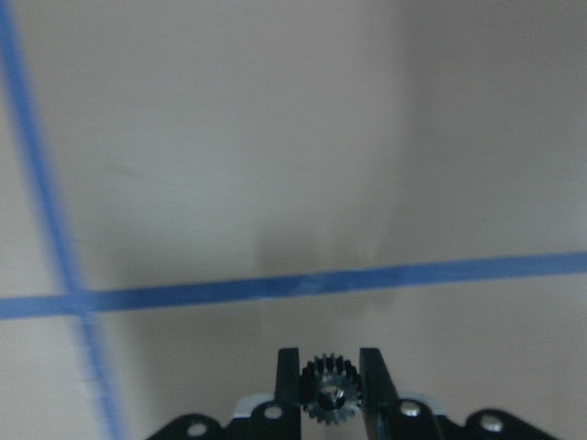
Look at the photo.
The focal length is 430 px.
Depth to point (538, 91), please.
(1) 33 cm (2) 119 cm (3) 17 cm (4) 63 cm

(3) 17 cm

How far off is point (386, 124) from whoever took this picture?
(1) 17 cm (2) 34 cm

(1) 17 cm

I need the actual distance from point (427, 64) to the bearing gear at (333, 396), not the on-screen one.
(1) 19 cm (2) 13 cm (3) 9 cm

(2) 13 cm

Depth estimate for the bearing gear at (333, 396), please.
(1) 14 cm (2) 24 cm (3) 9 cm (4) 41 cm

(1) 14 cm

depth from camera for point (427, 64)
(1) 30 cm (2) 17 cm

(2) 17 cm

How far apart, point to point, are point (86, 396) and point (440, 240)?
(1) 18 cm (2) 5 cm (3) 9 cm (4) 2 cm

(1) 18 cm

